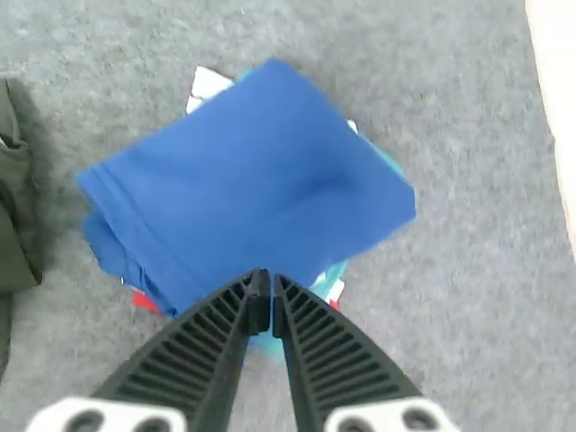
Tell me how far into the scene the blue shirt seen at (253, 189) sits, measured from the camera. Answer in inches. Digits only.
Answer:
9.8
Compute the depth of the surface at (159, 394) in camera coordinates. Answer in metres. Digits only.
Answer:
0.080
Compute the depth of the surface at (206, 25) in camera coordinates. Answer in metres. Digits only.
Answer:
0.325
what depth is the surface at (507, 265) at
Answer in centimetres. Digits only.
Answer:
38.7
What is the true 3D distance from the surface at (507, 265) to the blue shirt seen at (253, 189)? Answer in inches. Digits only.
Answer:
10.7
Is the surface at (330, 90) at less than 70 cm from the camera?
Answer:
Yes
